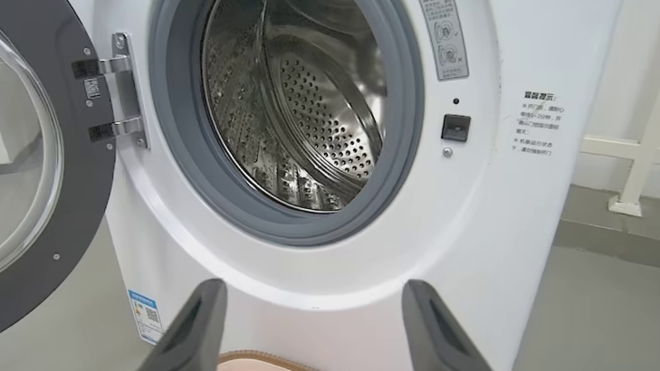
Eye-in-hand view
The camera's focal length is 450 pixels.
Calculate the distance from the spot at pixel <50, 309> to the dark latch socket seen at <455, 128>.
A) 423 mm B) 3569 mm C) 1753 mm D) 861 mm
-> D
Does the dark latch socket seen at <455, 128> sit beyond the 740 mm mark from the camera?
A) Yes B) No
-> B
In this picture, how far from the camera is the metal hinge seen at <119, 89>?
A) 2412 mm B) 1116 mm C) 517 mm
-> C
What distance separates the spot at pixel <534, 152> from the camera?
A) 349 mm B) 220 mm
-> A
